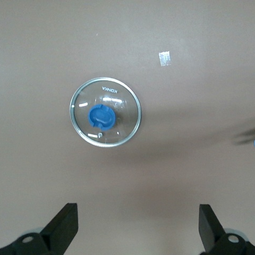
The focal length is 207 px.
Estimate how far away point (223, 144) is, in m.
0.53
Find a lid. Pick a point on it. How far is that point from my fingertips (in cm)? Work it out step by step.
Where the fingertips would meet: pixel (139, 207), depth ≈ 16.4 cm
Lid: pixel (105, 113), depth ≈ 45.2 cm
Ahead = object depth - fingertip depth = 45.2 - 16.4 = 28.8 cm
Right of the fingertips ≈ -9.2 cm
Down from the fingertips ≈ -9.9 cm
Total distance = √(ahead² + right² + down²) = √(28.8² + (-9.2)² + (-9.9)²) = 31.8 cm
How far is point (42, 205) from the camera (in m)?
0.56
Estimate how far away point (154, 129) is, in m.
0.52
